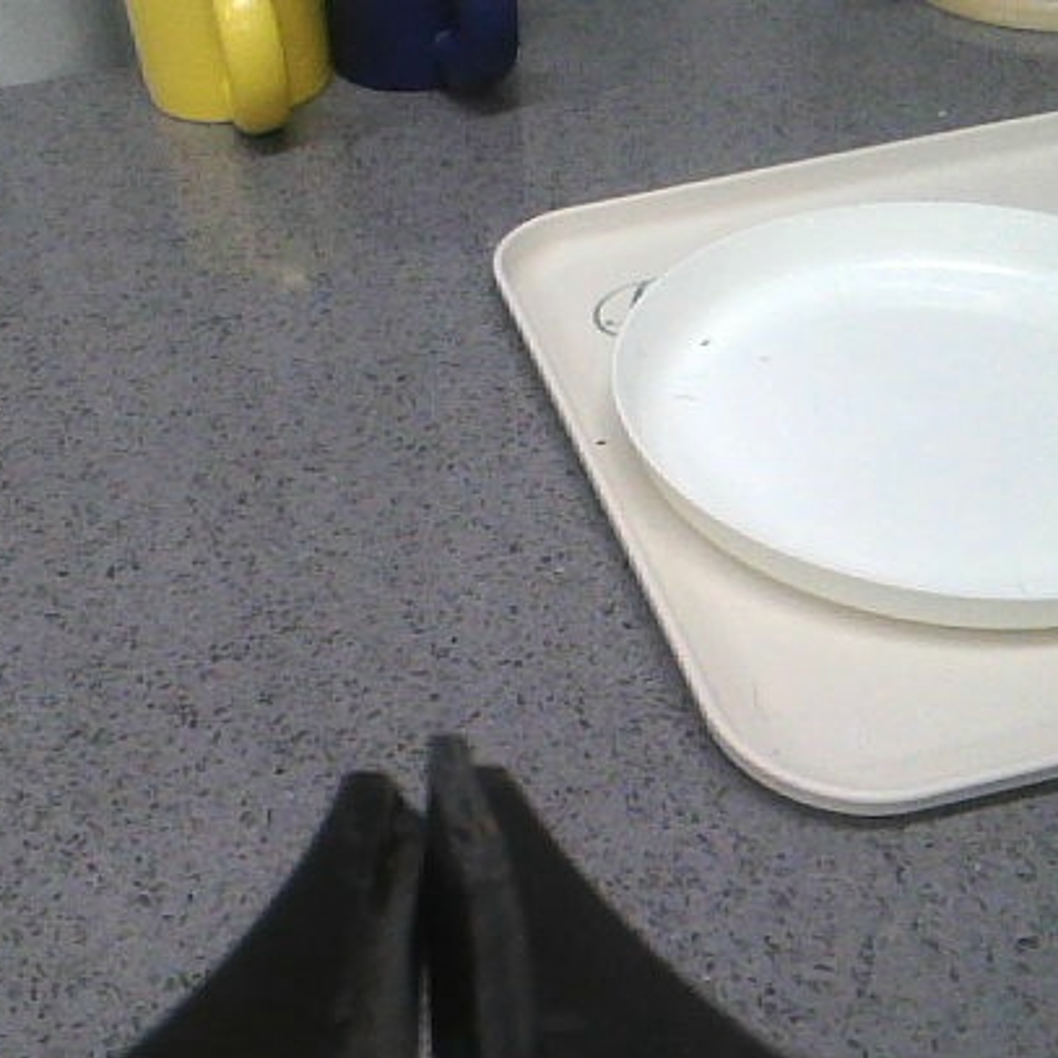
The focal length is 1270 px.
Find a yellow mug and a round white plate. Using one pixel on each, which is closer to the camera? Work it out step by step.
Yellow mug: pixel (237, 63), depth ≈ 52.2 cm
Round white plate: pixel (947, 414), depth ≈ 36.8 cm
Compare the depths: 36.8 < 52.2
Answer: round white plate
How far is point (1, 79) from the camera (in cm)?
63.1
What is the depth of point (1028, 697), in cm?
29.4
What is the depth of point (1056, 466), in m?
0.347
